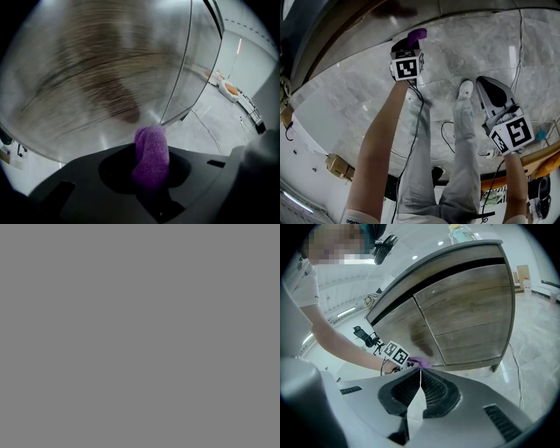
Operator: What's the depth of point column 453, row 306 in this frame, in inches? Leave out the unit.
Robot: 8.2
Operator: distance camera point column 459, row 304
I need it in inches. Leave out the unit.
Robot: 7.8
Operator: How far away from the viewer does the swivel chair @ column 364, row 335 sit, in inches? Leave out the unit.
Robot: 69.8
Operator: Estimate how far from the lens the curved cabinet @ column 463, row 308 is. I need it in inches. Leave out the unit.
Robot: 7.8
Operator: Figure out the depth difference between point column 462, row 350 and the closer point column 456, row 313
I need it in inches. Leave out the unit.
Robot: 3.4
